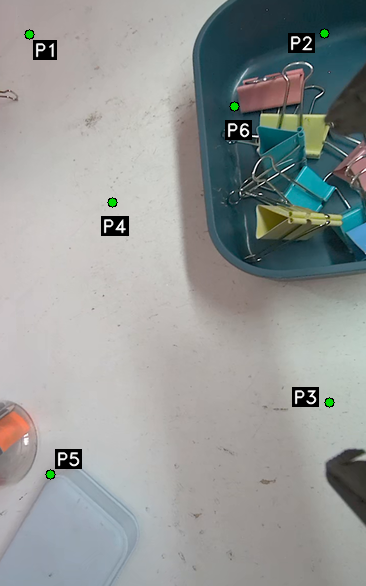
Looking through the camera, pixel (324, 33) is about 32.5 cm away.
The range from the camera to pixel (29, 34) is 46.7 cm.
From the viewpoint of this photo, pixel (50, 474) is 33.1 cm away.
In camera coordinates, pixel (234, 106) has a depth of 33.8 cm.
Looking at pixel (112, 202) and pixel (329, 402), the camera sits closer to pixel (329, 402).
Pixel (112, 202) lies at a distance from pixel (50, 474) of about 28.7 cm.
